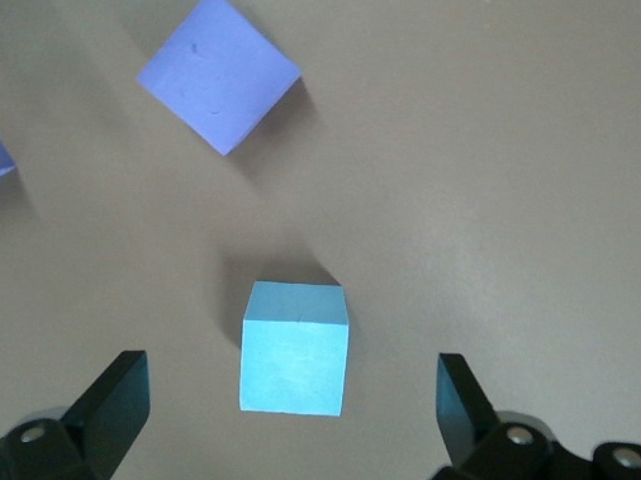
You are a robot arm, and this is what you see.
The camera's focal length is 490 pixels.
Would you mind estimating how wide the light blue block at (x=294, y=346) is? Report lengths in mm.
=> 61 mm wide.
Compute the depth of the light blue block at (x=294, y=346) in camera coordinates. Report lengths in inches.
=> 11.0 in from the camera.
